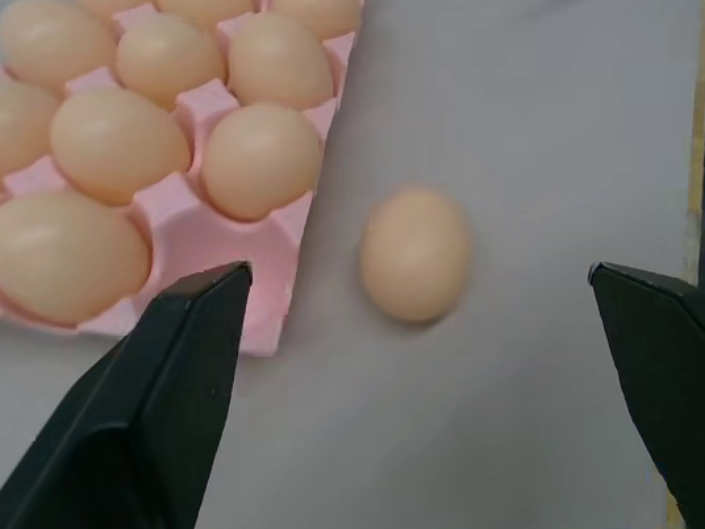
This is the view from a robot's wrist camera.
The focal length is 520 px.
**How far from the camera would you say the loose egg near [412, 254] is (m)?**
0.157

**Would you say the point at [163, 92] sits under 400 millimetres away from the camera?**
Yes

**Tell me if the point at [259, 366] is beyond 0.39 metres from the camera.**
No

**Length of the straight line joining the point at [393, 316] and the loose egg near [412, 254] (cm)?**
2.8

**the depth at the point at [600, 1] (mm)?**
281

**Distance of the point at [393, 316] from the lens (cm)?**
17.5

